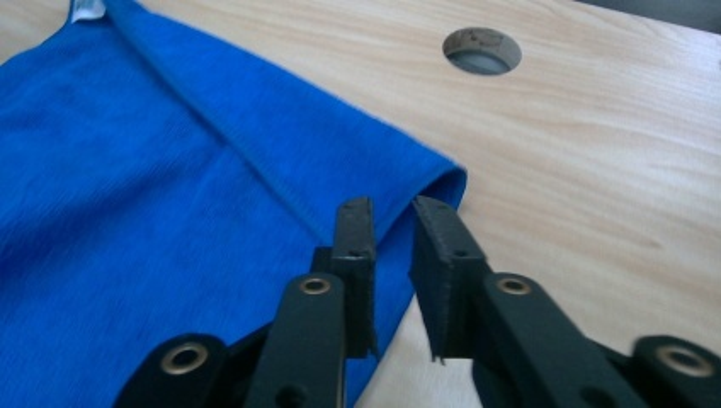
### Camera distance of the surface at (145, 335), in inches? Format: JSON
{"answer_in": 5.3}

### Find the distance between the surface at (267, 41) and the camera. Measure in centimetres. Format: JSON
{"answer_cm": 24.6}

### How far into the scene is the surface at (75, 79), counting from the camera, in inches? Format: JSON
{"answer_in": 8.9}

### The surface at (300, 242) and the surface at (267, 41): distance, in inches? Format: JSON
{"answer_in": 6.1}

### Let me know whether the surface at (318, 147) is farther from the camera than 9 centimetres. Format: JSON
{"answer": true}

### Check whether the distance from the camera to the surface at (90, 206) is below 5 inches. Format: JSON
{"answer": false}

